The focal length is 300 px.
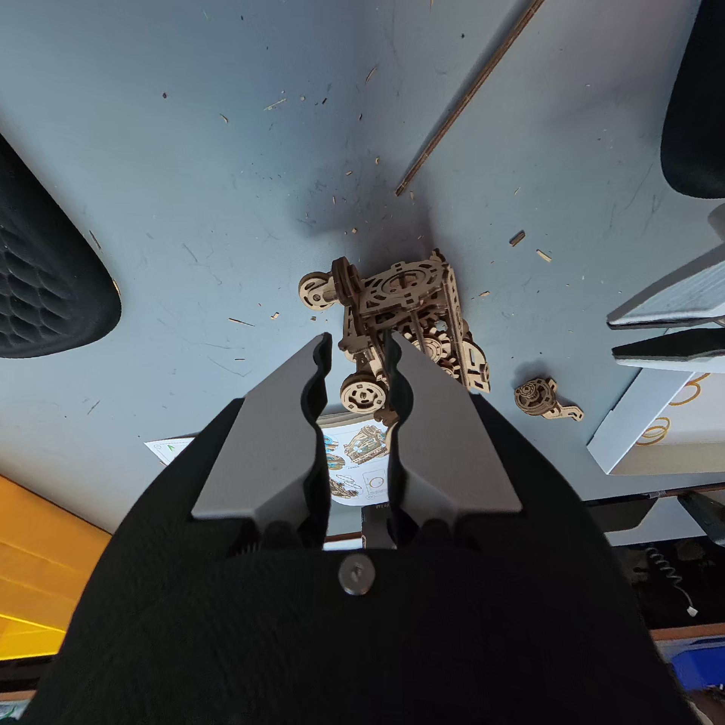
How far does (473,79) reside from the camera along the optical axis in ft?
0.464

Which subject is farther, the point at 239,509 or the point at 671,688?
the point at 239,509

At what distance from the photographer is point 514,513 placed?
0.063 metres

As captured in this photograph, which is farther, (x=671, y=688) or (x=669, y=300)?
(x=669, y=300)

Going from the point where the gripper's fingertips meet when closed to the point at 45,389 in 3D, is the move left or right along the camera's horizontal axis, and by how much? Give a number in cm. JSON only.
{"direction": "left", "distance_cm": 25.9}

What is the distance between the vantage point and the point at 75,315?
190mm

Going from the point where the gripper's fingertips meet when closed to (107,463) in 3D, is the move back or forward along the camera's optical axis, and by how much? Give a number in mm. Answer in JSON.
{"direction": "forward", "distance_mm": 163}

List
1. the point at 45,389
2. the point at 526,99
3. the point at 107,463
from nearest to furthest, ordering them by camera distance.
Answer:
the point at 526,99 → the point at 45,389 → the point at 107,463

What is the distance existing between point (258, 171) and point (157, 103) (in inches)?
1.96

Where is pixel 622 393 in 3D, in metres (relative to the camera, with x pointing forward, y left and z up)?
(0.275, -0.234, -0.028)

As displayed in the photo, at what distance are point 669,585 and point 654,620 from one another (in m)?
0.153

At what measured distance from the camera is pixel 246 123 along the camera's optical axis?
149mm

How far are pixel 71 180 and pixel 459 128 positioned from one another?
0.669ft

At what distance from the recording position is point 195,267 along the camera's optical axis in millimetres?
192

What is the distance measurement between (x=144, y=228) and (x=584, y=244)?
10.49 inches

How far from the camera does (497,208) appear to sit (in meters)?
0.176

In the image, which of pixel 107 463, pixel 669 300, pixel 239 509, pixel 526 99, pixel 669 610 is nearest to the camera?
pixel 239 509

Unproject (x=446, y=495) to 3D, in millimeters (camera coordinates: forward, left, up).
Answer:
(66, -18, -29)

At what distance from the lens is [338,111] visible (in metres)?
0.147

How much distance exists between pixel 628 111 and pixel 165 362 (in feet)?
1.061

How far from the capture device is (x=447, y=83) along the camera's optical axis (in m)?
0.142

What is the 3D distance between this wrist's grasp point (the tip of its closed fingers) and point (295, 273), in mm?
75

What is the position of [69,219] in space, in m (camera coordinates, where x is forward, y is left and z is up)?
(0.172, 0.166, 0.081)

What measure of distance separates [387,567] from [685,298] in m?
0.130

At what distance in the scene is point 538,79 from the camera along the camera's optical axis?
142 mm

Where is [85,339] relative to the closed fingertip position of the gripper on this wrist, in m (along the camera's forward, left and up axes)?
(0.053, 0.186, 0.003)

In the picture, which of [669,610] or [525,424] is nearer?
[525,424]
